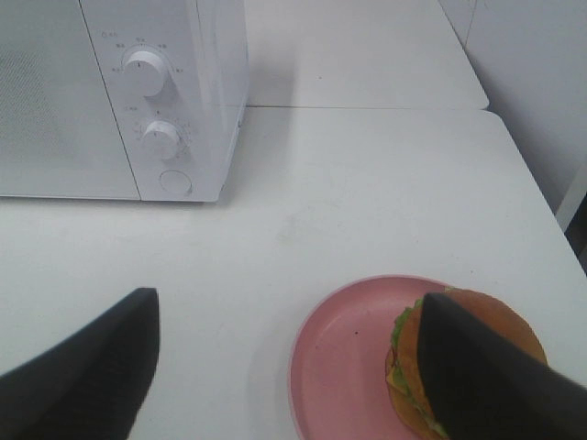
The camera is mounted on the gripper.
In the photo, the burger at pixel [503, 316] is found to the right of the gripper.
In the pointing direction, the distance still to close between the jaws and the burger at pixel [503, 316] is 17 cm.
